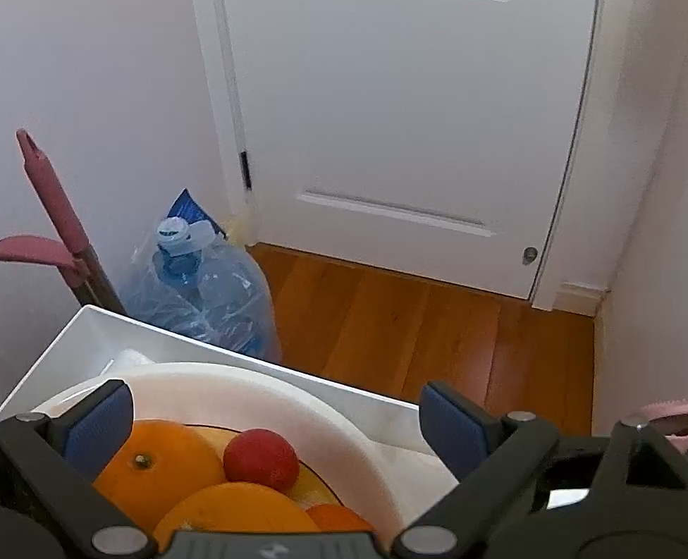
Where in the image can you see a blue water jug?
(206,289)

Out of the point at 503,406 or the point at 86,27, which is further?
the point at 503,406

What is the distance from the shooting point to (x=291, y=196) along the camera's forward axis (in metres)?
1.342

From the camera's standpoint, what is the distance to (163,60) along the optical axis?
3.196 feet

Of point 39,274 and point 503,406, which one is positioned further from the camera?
point 503,406

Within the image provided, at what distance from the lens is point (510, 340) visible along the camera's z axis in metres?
1.253

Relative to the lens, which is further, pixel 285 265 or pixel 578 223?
pixel 285 265

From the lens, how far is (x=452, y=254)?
4.293ft

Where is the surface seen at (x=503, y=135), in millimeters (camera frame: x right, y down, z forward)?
(339, -295, 1038)

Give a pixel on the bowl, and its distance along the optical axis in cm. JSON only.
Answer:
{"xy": [336, 416], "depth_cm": 22.0}

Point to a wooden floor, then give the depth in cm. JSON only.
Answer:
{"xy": [407, 324], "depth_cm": 129.7}

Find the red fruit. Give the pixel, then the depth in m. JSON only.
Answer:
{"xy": [262, 458], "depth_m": 0.207}

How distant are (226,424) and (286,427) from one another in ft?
0.101

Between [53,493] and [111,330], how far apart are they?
0.209 meters

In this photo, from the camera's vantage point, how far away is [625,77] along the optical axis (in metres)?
0.856

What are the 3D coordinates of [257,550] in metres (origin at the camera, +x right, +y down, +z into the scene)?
(-0.009, 0.032, 0.056)

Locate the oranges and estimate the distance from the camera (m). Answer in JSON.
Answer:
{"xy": [160, 469], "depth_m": 0.183}

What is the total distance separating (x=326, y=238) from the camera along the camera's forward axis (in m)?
1.408

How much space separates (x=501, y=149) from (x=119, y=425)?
1072 millimetres

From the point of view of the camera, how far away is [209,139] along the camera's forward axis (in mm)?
1223

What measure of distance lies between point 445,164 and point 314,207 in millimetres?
372

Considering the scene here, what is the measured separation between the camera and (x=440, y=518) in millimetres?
64

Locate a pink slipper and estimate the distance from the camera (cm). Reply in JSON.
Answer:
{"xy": [674, 419], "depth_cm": 54.5}
